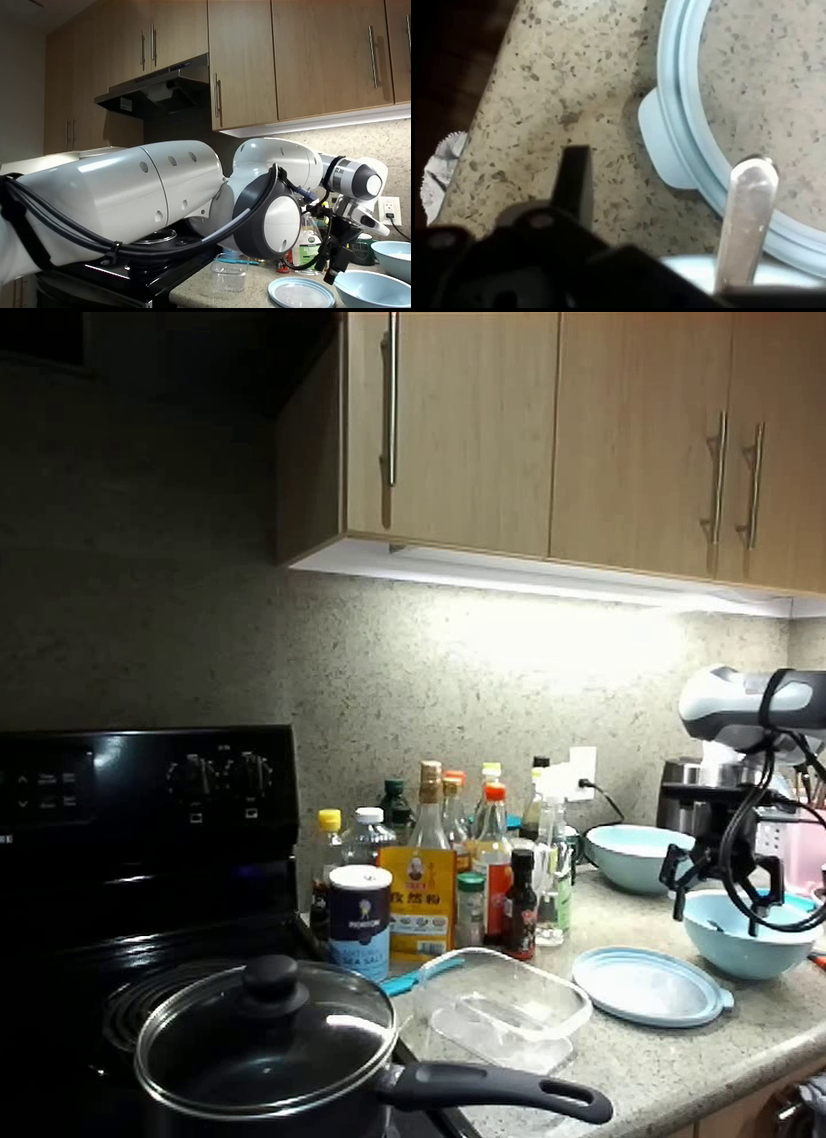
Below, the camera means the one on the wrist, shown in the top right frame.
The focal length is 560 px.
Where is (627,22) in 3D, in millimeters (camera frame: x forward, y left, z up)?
(260, -3, 62)

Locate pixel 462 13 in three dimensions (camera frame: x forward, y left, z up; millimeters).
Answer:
(1182, 336, 299)

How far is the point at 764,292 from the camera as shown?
10.0cm

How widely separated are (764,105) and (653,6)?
0.07 metres

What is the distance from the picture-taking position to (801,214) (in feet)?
0.81

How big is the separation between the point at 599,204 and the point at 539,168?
0.107 ft

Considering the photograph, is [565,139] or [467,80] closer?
[565,139]

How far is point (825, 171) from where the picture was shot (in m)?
0.25

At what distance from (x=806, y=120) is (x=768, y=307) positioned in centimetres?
16.9

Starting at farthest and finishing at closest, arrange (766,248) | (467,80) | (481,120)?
(467,80) → (481,120) → (766,248)

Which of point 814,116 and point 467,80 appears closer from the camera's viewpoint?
point 814,116

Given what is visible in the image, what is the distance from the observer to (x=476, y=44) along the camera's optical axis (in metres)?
1.17

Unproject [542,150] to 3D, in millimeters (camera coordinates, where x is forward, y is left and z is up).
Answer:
(261, 36, 2)

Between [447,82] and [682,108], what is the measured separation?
1.01 metres

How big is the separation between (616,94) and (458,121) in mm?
965

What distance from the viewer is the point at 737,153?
250 millimetres

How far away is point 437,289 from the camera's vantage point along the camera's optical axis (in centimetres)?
9.8

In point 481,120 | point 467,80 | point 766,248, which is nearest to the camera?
point 766,248

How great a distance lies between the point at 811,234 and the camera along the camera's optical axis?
24.3 centimetres

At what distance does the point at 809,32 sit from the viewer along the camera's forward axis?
0.819ft

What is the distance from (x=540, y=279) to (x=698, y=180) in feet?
0.47

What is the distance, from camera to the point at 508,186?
0.26 metres
